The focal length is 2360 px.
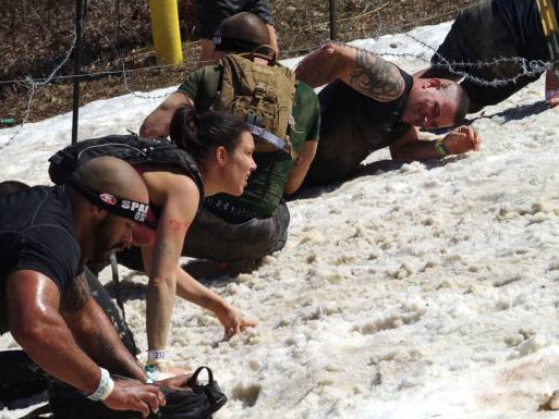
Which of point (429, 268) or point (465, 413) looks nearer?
point (465, 413)

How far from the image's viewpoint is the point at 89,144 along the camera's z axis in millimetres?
9664

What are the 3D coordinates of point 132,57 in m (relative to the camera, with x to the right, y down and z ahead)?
(-1.48, -1.53, 23.68)

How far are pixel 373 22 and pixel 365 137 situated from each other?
8.44 metres

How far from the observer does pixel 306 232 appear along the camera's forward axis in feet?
40.4

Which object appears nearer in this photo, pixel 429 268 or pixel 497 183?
pixel 429 268

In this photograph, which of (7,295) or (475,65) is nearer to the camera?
(7,295)

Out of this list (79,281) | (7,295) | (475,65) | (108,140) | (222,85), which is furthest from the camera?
(475,65)

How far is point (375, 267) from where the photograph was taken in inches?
426

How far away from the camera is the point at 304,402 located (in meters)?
8.21

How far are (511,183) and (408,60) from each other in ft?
19.8

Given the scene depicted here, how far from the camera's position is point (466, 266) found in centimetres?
1010

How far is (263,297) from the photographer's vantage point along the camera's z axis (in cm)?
1094

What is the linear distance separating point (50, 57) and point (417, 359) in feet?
55.3

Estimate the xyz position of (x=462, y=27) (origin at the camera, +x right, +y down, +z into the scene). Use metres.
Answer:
(1.13, -1.12, 14.53)

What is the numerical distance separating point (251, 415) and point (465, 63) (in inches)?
232

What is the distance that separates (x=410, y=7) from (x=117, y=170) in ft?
49.7

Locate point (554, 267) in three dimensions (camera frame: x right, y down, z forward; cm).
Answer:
(110, 23, 947)

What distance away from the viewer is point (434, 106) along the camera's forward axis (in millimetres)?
13492

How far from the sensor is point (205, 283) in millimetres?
11644

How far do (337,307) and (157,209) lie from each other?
1205 millimetres

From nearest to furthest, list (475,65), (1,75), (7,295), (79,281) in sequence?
(7,295) → (79,281) → (475,65) → (1,75)

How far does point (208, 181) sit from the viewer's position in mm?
9539
